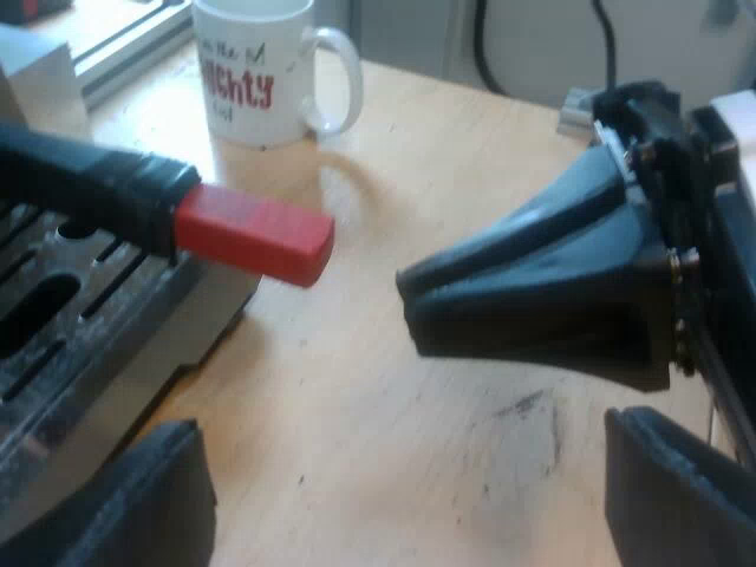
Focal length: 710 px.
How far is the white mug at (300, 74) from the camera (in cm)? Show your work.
Physical size ≈ 11.0 cm
Edge pixels: (201, 74), (362, 74)
Size in the image = 362 - 201 = 161 px
Depth = focal length * physical size / size in the image = 710 * 11.0 / 161 = 48.5 cm
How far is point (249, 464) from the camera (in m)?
0.328
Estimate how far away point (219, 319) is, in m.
0.365
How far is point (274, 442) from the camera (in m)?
0.338
